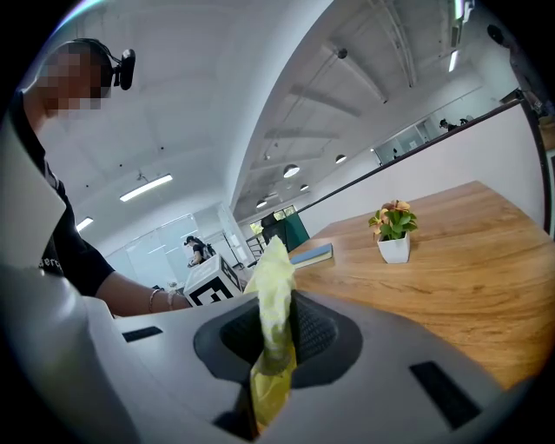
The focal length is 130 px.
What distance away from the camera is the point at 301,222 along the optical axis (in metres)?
1.46

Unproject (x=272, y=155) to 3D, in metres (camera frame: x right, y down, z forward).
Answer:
(-0.192, -2.365, 4.439)

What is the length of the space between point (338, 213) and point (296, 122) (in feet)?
12.42

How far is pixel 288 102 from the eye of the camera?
2608 millimetres

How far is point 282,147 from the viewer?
424.0 centimetres

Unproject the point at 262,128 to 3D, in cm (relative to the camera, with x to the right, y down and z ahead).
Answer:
(-20.4, -127.2, 157.1)

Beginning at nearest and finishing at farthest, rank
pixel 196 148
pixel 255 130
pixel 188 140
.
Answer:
pixel 255 130 < pixel 188 140 < pixel 196 148

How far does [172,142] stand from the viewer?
2.35 meters

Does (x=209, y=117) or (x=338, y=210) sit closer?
(x=338, y=210)

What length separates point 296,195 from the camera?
20.636 ft

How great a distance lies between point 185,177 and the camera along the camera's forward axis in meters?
3.46

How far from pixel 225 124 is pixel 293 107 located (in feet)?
6.16

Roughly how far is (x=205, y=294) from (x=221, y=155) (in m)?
3.55

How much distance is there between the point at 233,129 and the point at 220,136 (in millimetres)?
849

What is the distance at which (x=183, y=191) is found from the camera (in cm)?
345.4

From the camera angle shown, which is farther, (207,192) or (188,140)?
(207,192)

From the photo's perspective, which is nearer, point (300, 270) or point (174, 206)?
point (300, 270)

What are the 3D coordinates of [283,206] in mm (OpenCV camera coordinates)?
(288, -744, 6217)

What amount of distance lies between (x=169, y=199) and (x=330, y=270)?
445.8 centimetres

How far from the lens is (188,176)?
139.35 inches

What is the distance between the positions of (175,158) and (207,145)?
0.91 metres

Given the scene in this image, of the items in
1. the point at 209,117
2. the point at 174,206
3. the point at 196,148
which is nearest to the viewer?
the point at 209,117

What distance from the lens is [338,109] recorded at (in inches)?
127.89
